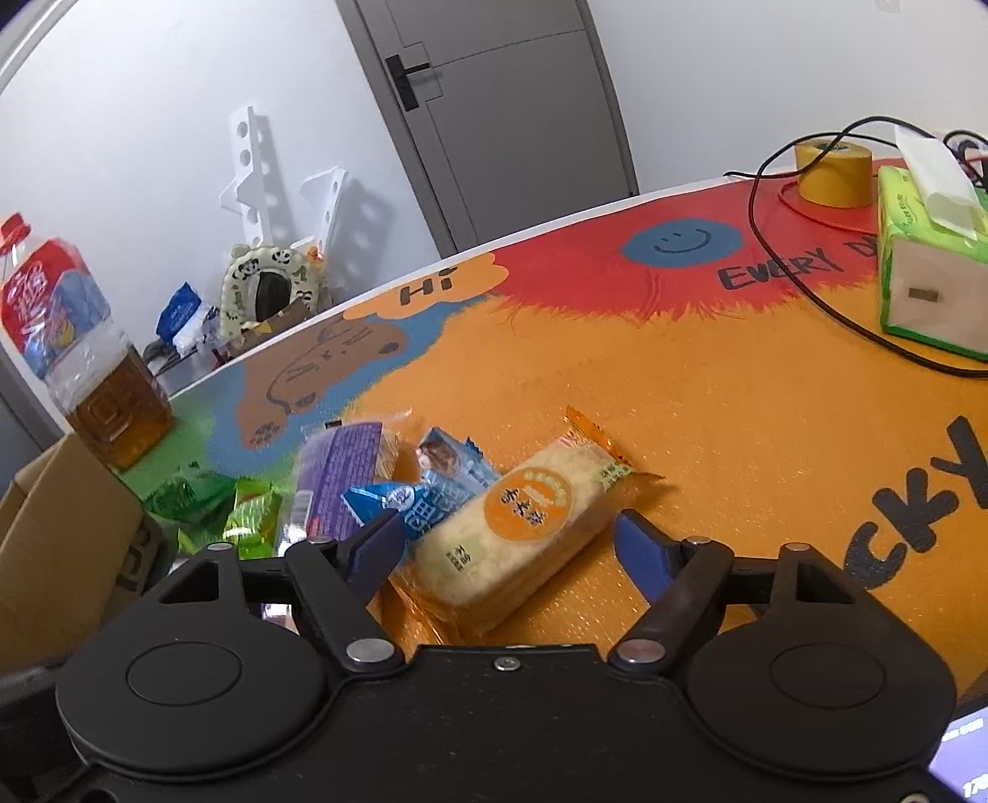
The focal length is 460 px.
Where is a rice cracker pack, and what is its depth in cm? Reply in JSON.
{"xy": [513, 525], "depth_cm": 14.4}
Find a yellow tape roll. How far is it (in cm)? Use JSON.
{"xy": [834, 173], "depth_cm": 27.8}
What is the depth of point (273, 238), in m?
1.549
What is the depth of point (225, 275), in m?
1.288
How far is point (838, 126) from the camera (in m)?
0.568
